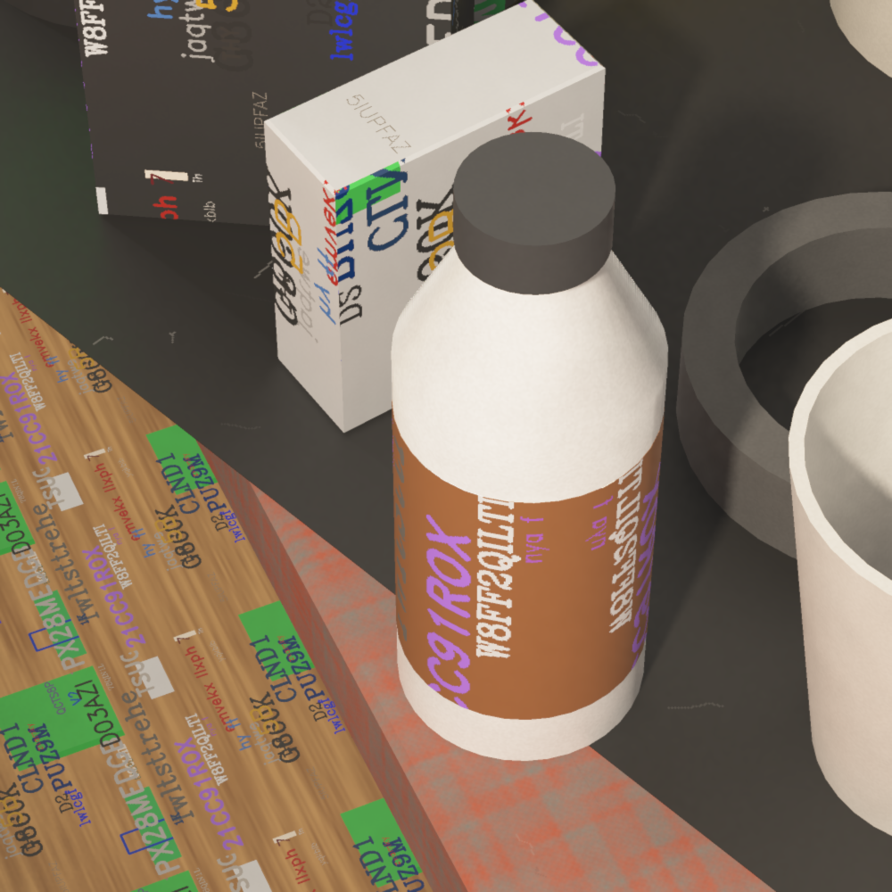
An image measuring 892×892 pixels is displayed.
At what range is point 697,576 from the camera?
0.705m

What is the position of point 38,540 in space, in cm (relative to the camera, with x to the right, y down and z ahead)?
(-24.2, 5.6, 186.2)

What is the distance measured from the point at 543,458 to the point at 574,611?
0.050 metres

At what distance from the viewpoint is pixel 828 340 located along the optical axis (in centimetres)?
75.2

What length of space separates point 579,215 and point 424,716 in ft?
0.479

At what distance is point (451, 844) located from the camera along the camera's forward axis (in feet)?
2.163

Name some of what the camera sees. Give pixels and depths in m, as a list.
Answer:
- bottle (526,460): 0.597 m

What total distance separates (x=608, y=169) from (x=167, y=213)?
8.56 inches

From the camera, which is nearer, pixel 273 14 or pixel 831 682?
pixel 831 682

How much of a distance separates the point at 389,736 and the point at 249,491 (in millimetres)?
80

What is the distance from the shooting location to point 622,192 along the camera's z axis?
78.5 centimetres

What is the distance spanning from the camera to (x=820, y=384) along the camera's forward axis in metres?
0.620

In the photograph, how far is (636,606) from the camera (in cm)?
65.2

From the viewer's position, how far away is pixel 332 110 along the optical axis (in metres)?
0.690

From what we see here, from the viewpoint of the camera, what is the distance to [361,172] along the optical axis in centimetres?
67.7

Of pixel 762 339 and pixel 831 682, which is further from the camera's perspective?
pixel 762 339

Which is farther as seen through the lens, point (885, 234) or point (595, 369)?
point (885, 234)

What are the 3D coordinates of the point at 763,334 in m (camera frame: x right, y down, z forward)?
(0.076, -0.027, 0.753)
